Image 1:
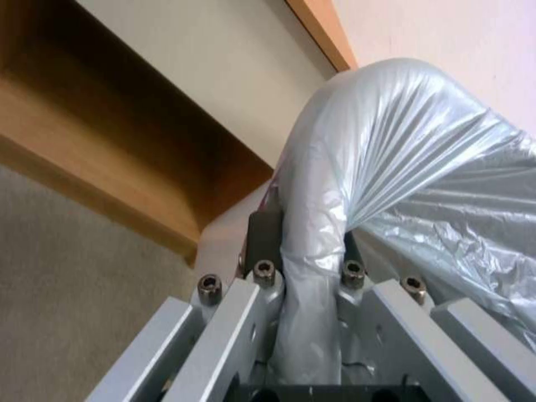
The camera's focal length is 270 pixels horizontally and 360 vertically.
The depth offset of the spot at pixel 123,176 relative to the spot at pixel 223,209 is -3.1 inches.
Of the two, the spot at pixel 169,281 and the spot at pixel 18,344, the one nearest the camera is the spot at pixel 18,344.
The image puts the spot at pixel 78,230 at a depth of 18.1 inches.
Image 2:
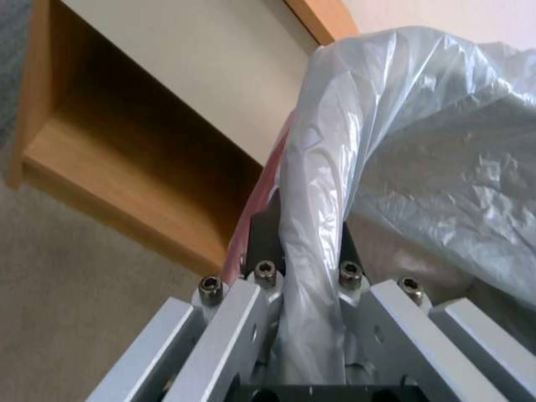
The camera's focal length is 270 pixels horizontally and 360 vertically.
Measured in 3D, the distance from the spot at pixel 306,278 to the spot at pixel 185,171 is 20.5 inches.
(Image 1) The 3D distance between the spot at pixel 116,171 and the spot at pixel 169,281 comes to 7.4 inches.
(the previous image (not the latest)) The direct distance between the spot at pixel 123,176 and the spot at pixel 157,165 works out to 3.0 inches.
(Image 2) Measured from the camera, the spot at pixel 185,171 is 22.8 inches away.
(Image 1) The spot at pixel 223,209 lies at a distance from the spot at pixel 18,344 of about 13.3 inches.
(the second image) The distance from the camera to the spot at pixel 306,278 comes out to 3.9 inches.
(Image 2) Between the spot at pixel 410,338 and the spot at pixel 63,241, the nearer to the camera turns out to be the spot at pixel 410,338.
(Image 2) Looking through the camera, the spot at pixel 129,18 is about 11.1 inches away.
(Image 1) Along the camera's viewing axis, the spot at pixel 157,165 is 21.2 inches out.
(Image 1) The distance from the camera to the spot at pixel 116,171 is 18.5 inches.
